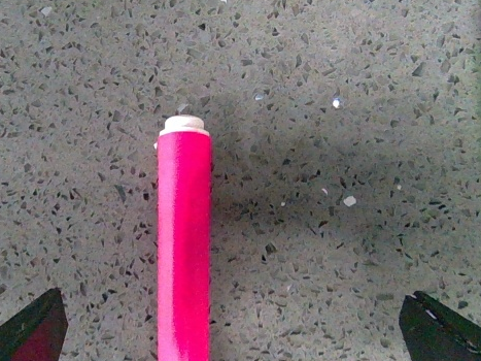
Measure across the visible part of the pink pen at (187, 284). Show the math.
Actual size ≈ 1.4 cm
Edge pixels: (158, 284), (208, 284)
Apparent size = 208 − 158 = 50 px
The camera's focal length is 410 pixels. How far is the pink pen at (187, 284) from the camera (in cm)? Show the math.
Depth = focal length × actual size ÷ apparent size = 410 × 1.4 ÷ 50 = 11.5 cm
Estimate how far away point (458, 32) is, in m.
0.12
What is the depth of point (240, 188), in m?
0.13
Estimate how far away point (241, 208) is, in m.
0.13
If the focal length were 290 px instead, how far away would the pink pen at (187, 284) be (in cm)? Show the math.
Depth = focal length × actual size ÷ apparent size = 290 × 1.4 ÷ 50 = 8.1 cm
